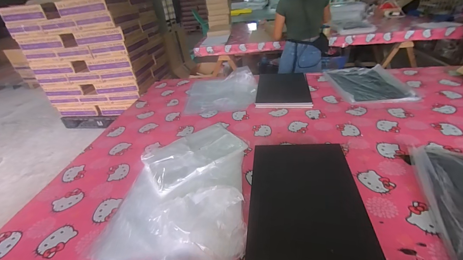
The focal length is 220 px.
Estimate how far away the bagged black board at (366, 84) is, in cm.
109.9
